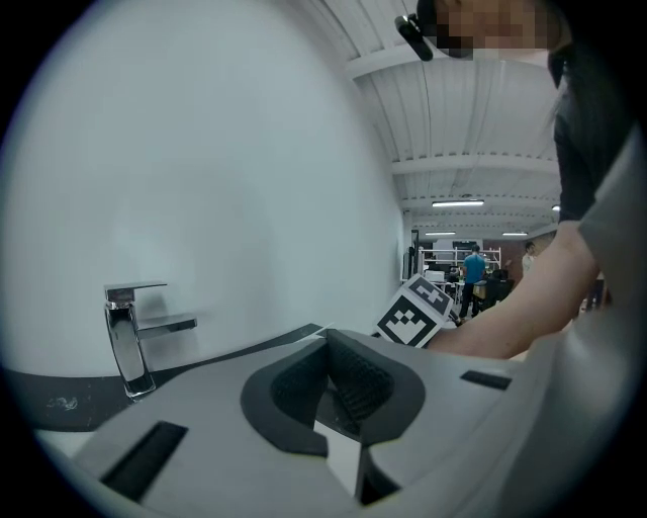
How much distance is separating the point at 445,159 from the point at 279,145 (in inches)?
129.67

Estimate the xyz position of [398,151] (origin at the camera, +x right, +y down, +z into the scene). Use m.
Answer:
(1.348, -1.947, 2.292)

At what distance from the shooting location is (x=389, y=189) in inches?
91.04

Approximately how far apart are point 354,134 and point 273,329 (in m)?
1.415

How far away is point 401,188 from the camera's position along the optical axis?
367.4 cm

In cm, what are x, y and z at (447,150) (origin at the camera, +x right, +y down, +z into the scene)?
(219.1, -192.9, 194.8)

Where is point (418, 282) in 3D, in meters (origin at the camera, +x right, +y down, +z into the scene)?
(0.128, 0.034, 0.190)

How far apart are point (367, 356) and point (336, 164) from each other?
0.899 meters

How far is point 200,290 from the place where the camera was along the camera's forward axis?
0.876 ft

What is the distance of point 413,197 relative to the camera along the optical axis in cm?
407.2

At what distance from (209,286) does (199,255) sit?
71 mm

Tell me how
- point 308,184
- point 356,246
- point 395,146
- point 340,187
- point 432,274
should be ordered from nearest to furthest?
point 308,184, point 340,187, point 356,246, point 395,146, point 432,274

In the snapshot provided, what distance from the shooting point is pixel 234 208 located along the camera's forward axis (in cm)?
32.9

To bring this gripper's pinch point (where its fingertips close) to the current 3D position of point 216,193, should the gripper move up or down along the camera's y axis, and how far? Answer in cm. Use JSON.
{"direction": "up", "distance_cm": 19.9}

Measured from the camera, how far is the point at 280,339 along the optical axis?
0.420 m

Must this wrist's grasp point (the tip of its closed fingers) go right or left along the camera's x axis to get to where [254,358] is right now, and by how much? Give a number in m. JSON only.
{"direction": "left", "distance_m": 0.046}

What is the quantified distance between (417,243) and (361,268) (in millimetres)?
2369

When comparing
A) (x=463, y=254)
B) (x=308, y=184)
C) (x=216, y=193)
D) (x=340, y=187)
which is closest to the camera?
(x=216, y=193)

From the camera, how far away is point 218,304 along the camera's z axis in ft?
0.981

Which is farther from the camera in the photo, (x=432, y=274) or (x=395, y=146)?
(x=432, y=274)

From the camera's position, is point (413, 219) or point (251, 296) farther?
point (413, 219)

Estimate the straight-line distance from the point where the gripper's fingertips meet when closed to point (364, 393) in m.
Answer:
0.051

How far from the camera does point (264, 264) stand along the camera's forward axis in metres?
0.410

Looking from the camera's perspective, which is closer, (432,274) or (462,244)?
(432,274)

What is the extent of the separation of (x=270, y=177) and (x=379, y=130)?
2.463 m

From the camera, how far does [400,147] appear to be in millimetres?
2176

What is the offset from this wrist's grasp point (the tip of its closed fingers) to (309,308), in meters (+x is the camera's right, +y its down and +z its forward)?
(-0.067, 0.145, 0.472)
